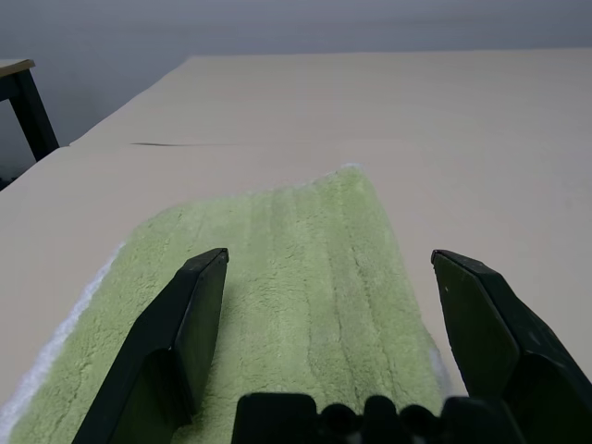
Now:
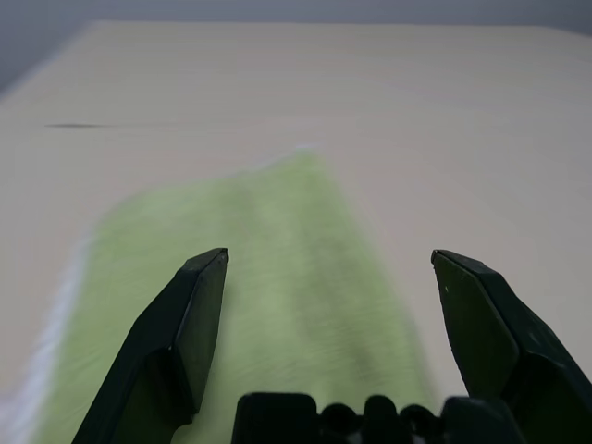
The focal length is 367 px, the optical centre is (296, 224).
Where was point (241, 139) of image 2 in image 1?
[320, 159]
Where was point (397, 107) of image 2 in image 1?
[496, 134]
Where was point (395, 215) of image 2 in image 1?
[476, 248]
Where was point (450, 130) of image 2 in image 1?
[560, 160]
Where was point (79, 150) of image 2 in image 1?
[171, 163]
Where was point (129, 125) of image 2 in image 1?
[219, 143]
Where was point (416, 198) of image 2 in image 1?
[505, 231]
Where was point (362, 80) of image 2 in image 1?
[458, 106]
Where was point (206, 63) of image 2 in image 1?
[300, 90]
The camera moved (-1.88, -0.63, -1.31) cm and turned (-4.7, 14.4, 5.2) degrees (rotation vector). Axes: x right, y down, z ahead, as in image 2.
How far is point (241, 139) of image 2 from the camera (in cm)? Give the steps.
In image 1: (320, 159)
Lens distortion: small
Without the rotation = (320, 159) rotated by (4.7, -14.4, -5.2) degrees = (219, 128)
Parallax in x = 219 - 241 = -22 px
Pixels from centre = 219 - 296 = -77 px
Depth = (focal length * move right - pixels from centre * move ahead) / parallax = (367 * (-1.88) - (-77) * (-1.31)) / (-22) = (-689.96 - 100.87) / (-22) = -790.83 / (-22) = 35.9 cm
